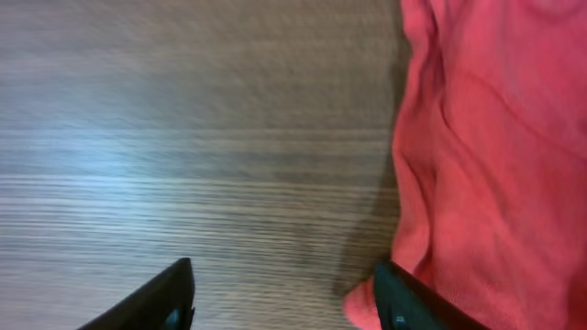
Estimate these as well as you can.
Checking: how far is the spot at (113, 232) from the spot at (196, 175) (cm)?
5.3 cm.
Check whether the distance from the camera to the spot at (139, 236) exceeds 36 cm. Return a boolean.
False
Looking at this photo, is the spot at (407, 276) or the spot at (113, 232) farther from where the picture was taken?
The spot at (113, 232).
Need depth of the spot at (229, 245) from the camera. Use cm.
14.4 cm.
What's the depth to the spot at (453, 43) (cm)?
13.2 cm.
How far from the camera would you say the spot at (552, 125) is (cm)?
12.7 cm.
